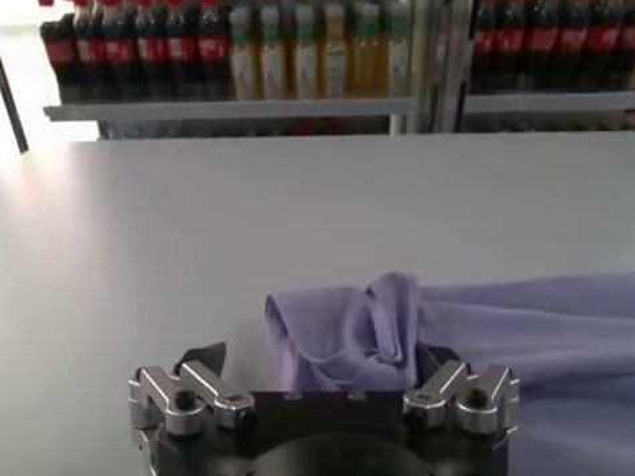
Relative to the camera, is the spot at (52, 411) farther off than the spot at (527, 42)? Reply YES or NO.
NO.

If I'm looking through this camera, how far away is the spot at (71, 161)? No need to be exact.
~19 inches.

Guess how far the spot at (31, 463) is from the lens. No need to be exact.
~7 inches.

